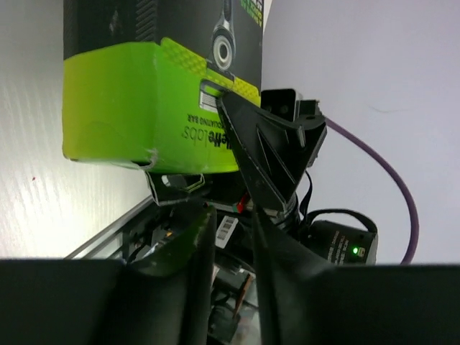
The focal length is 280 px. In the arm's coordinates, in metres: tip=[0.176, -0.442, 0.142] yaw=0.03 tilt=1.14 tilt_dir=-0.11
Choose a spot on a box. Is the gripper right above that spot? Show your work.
Box: pixel (149, 64)
Spot straight below the gripper: (47, 132)
Gap right in the picture ≈ 0.010 m
Gap up in the picture ≈ 0.072 m
Picture right, in the arm's axes = (cos(yaw), sin(yaw)) = (cos(0.03), sin(0.03)) = (1.000, 0.030)
Picture up, in the arm's axes = (-sin(yaw), cos(yaw)) = (-0.030, 1.000)
Move = gap right × picture right + gap up × picture up = 0.010 × (1.000, 0.030) + 0.072 × (-0.030, 1.000) = (0.008, 0.072) m
Target = tip + move = (0.176, -0.442) + (0.008, 0.072) = (0.184, -0.370) m
Distance to move = √(0.008² + 0.072²) = 0.072 m
Lined up (within 0.02 m)? 0.072 ≥ 0.02, so no
